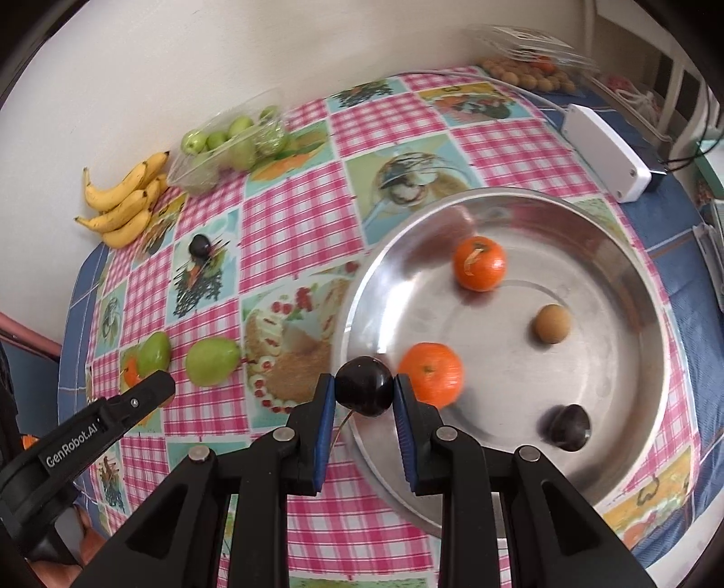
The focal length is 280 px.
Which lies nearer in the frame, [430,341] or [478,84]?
[430,341]

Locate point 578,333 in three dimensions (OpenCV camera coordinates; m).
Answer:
(0.157, 0.016, 0.154)

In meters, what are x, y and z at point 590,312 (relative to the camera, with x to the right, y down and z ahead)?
(0.170, 0.001, 0.154)

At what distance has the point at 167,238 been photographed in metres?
0.324

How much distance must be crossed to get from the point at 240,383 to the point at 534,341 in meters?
0.232

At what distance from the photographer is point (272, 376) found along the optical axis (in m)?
0.209

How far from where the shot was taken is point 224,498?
0.063m

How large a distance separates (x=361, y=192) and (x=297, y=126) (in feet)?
0.668

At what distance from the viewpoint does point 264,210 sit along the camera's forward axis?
276mm

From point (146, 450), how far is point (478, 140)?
1.667 ft

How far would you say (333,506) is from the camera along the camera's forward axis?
6.35 inches

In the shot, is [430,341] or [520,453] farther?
[430,341]

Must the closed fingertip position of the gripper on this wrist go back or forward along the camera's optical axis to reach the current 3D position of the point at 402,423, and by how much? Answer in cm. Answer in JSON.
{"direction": "back", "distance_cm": 3.4}

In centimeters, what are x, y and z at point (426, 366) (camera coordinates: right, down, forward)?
(3.6, 3.1, 14.7)

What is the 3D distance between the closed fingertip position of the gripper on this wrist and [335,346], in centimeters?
4.4

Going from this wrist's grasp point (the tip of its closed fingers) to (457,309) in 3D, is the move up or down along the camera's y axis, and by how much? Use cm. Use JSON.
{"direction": "up", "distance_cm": 3.7}

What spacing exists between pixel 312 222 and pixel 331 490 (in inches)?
8.95

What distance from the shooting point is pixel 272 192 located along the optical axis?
0.926ft

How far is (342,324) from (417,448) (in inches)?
4.16

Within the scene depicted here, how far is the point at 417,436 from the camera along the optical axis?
0.080 meters

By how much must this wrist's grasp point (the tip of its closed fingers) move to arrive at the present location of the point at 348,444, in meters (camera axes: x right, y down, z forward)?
(-0.008, 0.040, 0.016)

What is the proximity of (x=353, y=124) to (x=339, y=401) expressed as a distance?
0.328 m

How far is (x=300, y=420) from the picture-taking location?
3.51 inches

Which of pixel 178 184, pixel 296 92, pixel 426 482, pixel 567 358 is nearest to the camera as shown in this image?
pixel 426 482

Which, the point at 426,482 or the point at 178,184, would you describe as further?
the point at 178,184

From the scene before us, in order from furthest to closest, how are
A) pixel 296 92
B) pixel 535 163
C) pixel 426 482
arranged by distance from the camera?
pixel 296 92 → pixel 535 163 → pixel 426 482

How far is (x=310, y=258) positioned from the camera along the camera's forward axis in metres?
0.237
